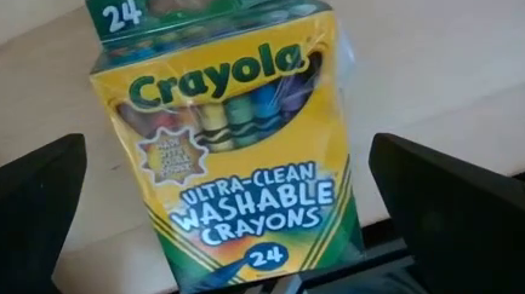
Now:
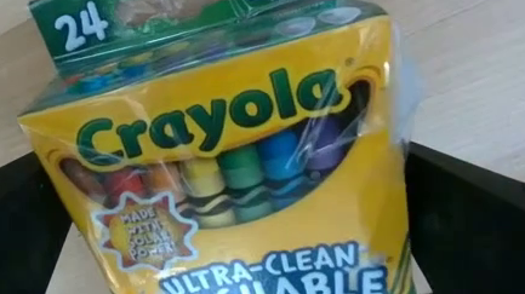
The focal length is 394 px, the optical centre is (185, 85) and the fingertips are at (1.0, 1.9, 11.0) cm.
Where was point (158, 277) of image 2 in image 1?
[179, 190]
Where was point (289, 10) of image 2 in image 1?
[270, 5]
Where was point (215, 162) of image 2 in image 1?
[221, 106]
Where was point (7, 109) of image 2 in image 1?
[58, 74]
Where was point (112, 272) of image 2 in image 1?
[146, 187]
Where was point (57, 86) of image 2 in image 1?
[109, 55]
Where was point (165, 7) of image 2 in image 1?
[184, 1]
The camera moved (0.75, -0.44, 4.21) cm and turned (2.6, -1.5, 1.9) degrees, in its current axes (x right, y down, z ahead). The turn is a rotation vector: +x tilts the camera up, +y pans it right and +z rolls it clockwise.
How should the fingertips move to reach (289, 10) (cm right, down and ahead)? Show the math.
In image 1: (270, 5)
Lens distortion: small
With the camera's turn undone = (270, 5) rotated by (-2.6, 1.5, -1.9) degrees = (278, 20)
Parallax in x = 278 - 289 = -11 px
Pixels from centre = 278 - 185 = 93 px
Depth = (focal length * move right - pixels from centre * move ahead) / parallax = (394 * 0.75 - 93 * 4.21) / (-11) = (295.5 - 391.53) / (-11) = -96.03 / (-11) = 8.7 cm
Right of the camera = (x - centre x) * depth / focal length = (289 - 185) * 8.7 / 394 = 2.3 cm
Down from the camera = (y - centre y) * depth / focal length = (10 - 85) * 8.7 / 394 = -1.7 cm
From the fingertips = (right, down, depth) - fingertips = (2.3, -1.7, 8.7) - (1.0, 1.9, 11.0) = (1.3, -3.6, -2.3) cm
Between the fingers? no
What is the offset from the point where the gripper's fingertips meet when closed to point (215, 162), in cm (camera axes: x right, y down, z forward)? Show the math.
In image 1: (221, 106)
Lens distortion: small
With the camera's turn undone = (221, 106) rotated by (-2.6, 1.5, -1.9) degrees = (233, 123)
Parallax in y = 123 - 162 = -39 px
Pixels from centre = 123 - 85 = 38 px
Depth = (focal length * move down - pixels from centre * move ahead) / parallax = (394 * (-0.44) - 38 * 4.21) / (-39) = (-173.36 - 159.98) / (-39) = -333.34 / (-39) = 8.5 cm
Right of the camera = (x - centre x) * depth / focal length = (215 - 185) * 8.5 / 394 = 0.6 cm
Down from the camera = (y - centre y) * depth / focal length = (162 - 85) * 8.5 / 394 = 1.7 cm
From the fingertips = (right, down, depth) - fingertips = (0.6, 1.7, 8.5) - (1.0, 1.9, 11.0) = (-0.4, -0.2, -2.5) cm
Between the fingers? maybe
